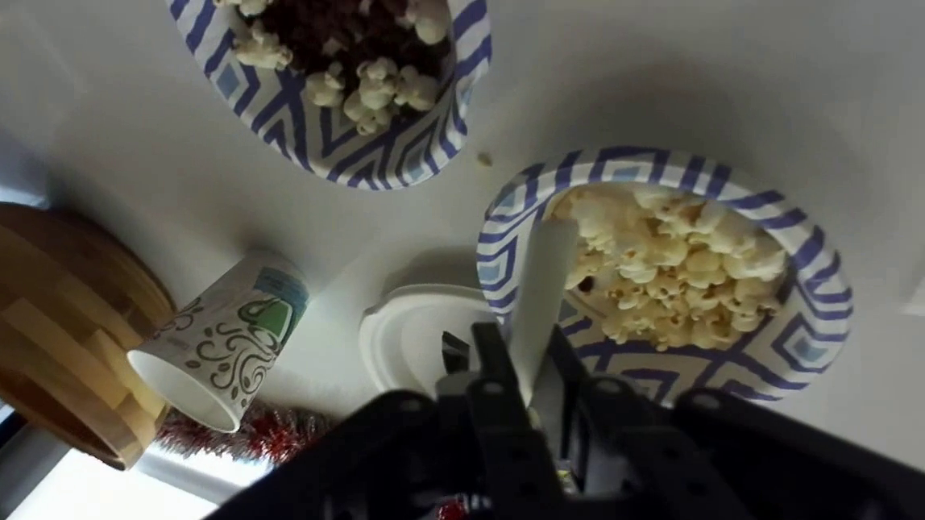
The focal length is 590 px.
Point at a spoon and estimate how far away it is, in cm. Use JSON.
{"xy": [544, 291], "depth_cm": 14.9}
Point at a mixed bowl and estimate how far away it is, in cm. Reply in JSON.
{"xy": [397, 160], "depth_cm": 27.4}
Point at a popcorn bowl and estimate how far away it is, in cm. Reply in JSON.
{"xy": [809, 343], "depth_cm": 24.1}
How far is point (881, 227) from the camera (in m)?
0.227
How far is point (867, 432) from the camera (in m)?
0.301
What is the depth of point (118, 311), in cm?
53.9
